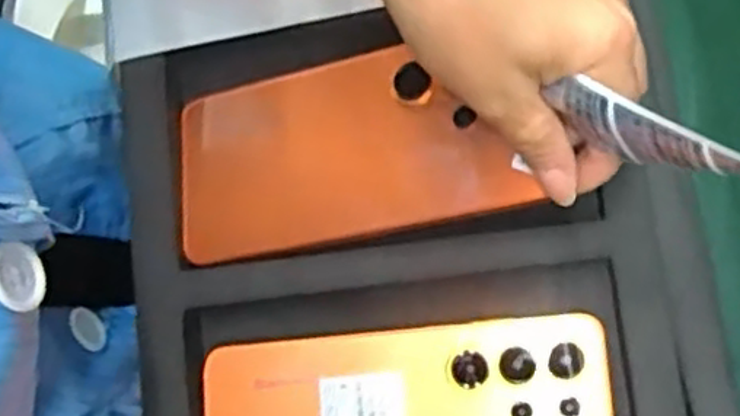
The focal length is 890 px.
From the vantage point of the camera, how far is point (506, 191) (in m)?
0.337

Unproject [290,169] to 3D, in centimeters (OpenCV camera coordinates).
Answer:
(-3.2, -1.6, 38.3)

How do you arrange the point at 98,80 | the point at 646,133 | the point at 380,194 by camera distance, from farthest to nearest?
the point at 98,80
the point at 380,194
the point at 646,133

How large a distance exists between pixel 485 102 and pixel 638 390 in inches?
5.37

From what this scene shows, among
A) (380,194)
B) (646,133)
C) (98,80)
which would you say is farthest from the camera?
(98,80)

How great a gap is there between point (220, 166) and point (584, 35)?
0.185 meters

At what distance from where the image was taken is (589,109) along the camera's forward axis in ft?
0.928

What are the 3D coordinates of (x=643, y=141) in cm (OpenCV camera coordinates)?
(8.6, -2.1, 27.1)

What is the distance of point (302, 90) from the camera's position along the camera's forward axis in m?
0.391

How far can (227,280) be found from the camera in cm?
38.7

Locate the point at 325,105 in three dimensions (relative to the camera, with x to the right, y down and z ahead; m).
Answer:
(-0.017, -0.043, 0.384)

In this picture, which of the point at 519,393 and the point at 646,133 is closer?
the point at 646,133

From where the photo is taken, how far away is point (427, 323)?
37.8cm

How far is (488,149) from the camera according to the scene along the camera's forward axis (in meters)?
0.344

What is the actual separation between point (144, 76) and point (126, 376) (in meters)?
0.131

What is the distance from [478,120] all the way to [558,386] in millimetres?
116

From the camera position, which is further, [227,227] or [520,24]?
[227,227]

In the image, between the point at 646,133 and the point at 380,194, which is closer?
the point at 646,133

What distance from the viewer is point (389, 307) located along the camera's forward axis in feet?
1.265

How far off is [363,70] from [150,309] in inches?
5.32

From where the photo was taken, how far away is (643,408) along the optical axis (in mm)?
339

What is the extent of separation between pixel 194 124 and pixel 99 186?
6.1 cm

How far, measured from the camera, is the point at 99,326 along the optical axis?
15.73 inches
